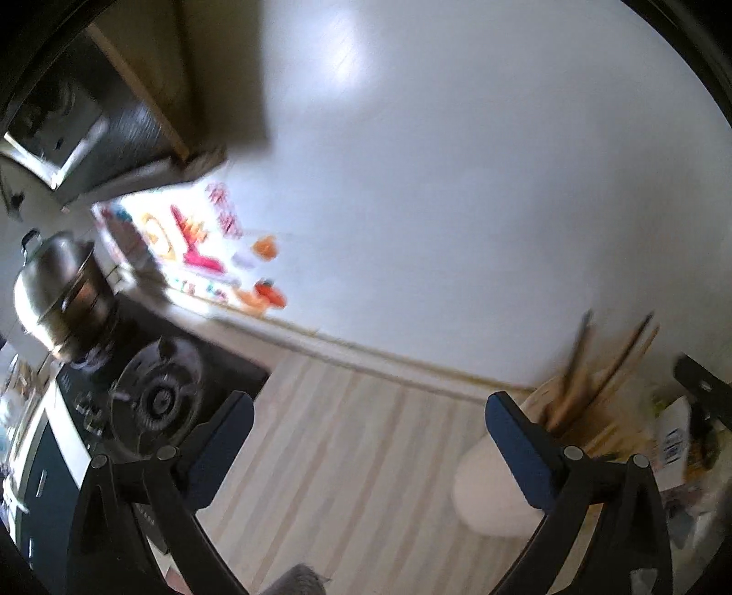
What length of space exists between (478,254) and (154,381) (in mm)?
538

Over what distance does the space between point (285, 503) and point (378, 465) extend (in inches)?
5.45

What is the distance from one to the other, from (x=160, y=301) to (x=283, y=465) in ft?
1.704

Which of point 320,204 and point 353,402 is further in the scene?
point 353,402

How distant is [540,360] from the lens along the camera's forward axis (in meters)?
0.279

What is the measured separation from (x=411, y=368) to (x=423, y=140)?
0.952 feet

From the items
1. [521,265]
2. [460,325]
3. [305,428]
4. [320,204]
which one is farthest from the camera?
[305,428]

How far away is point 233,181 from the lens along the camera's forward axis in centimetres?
25.5

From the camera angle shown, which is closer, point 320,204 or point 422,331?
point 320,204

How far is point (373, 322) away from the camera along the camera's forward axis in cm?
34.8

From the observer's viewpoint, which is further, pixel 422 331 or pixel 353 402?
pixel 353 402

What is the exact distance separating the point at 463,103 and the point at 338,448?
15.75 inches

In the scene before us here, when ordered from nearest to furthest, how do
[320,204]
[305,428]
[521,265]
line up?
[521,265] < [320,204] < [305,428]

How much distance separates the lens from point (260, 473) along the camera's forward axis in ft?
1.066

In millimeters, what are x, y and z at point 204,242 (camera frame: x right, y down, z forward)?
(-246, -104, 361)

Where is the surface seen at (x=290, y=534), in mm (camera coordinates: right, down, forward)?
(-101, 293, 269)

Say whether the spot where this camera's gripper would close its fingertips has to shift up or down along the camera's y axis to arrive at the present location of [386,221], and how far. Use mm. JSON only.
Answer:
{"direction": "up", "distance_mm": 112}

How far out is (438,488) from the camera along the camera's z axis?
0.303 m

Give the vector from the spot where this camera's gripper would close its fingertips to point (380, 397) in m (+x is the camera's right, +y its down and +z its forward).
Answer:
(0.020, 0.091, 0.265)

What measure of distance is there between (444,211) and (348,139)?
0.094 m

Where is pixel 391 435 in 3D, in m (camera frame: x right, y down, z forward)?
(0.033, 0.170, 0.358)

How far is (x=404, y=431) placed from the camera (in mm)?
358

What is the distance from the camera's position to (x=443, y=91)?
135 mm

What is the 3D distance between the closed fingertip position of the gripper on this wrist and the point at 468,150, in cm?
16.4

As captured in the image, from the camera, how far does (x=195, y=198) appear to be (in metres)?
0.295

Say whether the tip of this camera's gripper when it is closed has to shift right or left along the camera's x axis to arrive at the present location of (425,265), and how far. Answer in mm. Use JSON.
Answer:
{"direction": "right", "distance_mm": 54}

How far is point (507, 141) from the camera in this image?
14.4 centimetres
